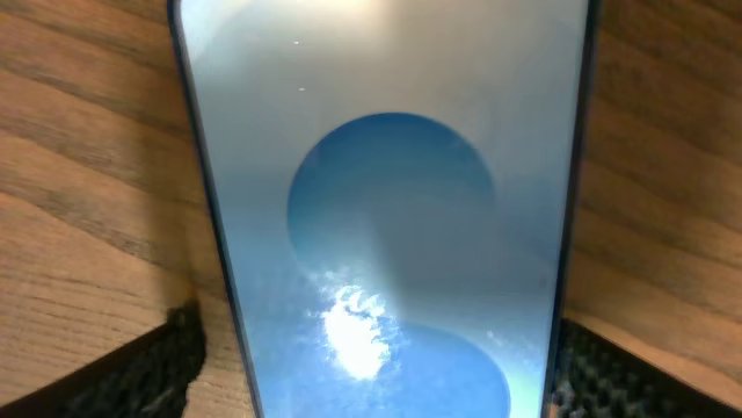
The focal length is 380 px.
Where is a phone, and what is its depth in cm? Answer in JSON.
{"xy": [387, 110], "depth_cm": 6.9}
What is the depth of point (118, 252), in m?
0.086
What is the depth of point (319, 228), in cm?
7.5
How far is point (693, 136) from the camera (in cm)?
8.1
